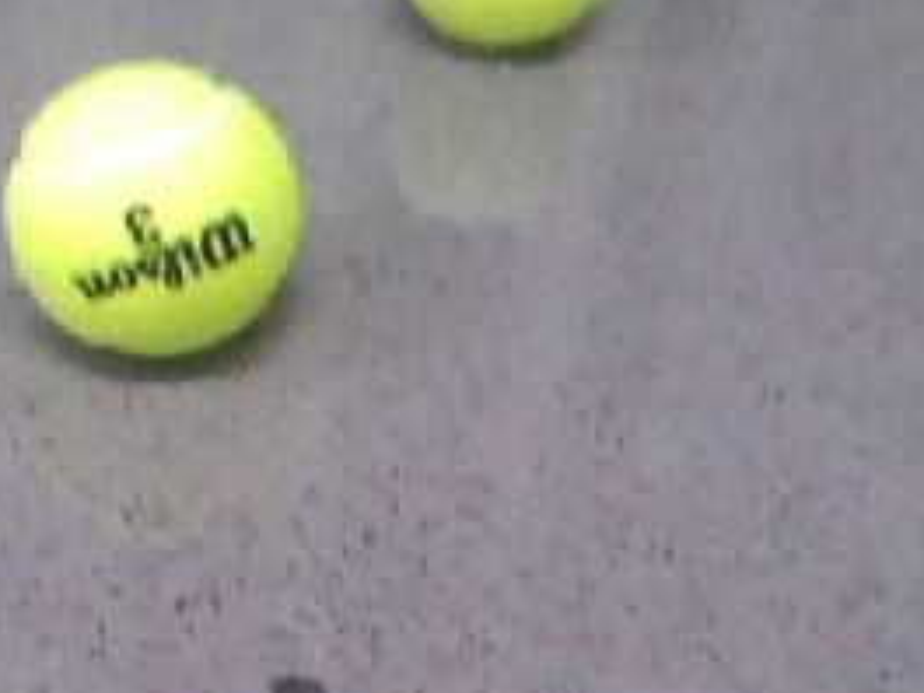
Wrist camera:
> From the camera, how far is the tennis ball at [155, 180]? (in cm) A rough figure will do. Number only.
38
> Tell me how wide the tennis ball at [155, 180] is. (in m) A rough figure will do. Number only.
0.07
